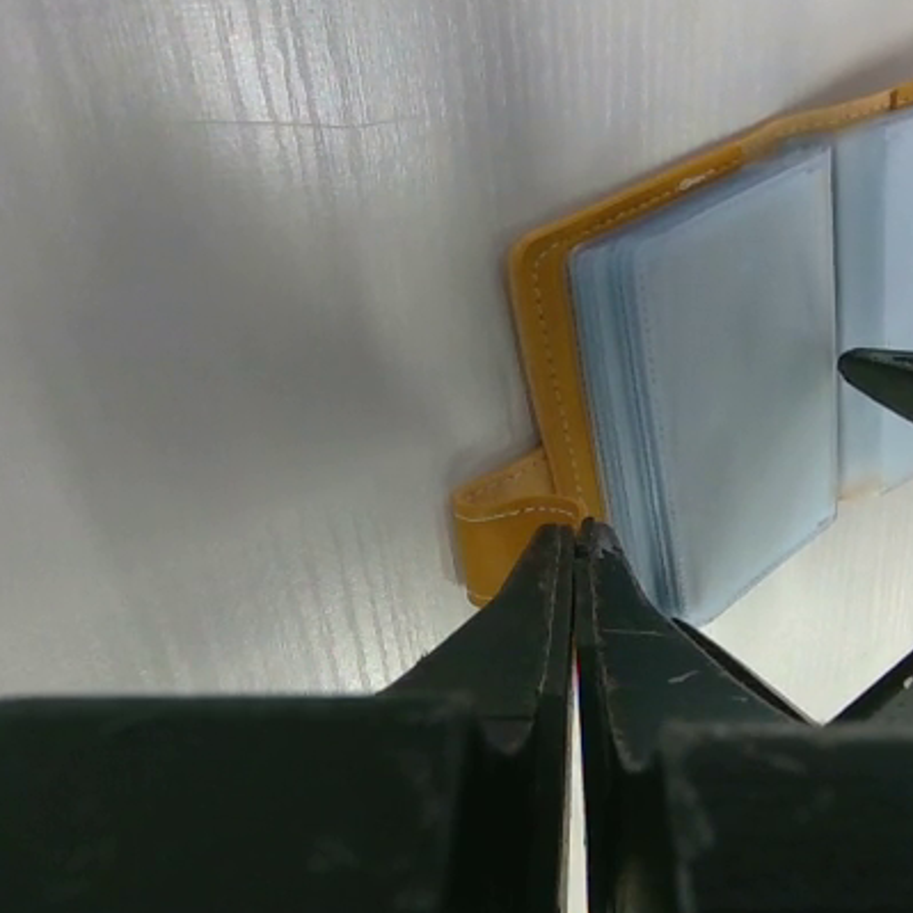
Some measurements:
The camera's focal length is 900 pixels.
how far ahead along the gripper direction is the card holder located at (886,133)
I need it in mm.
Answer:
About 90 mm.
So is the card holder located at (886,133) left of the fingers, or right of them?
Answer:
Right.
